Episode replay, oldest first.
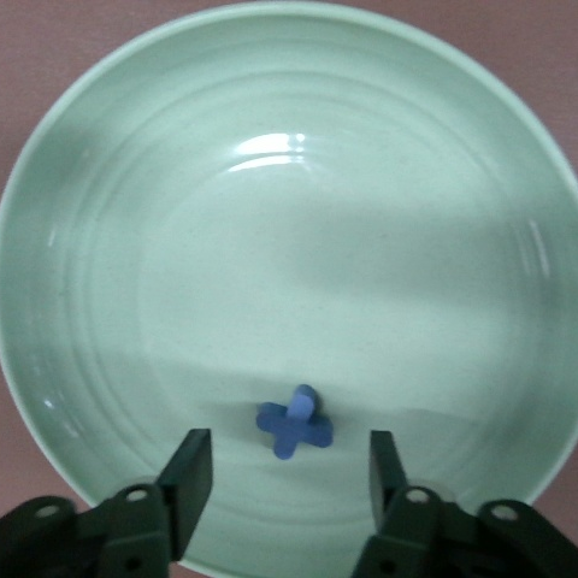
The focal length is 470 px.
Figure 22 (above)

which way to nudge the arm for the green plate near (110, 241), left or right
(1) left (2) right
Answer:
(1)
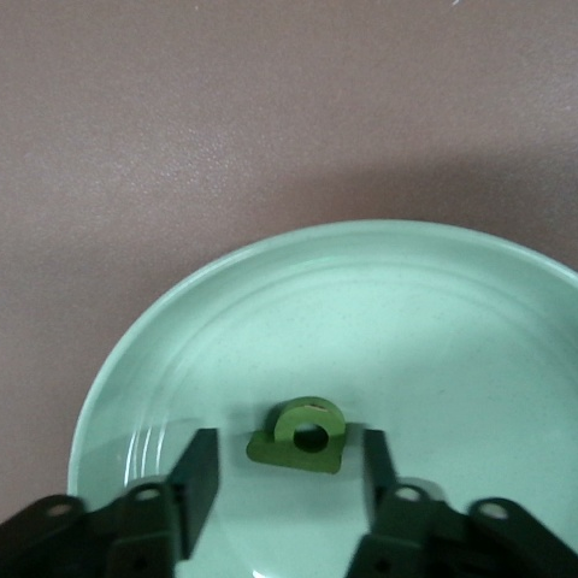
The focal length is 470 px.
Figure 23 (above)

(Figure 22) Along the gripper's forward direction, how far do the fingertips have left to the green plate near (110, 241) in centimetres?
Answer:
1.1 centimeters
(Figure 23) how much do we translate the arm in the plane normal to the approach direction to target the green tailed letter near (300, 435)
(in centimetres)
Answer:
right 0.4 centimeters and up 1.4 centimeters
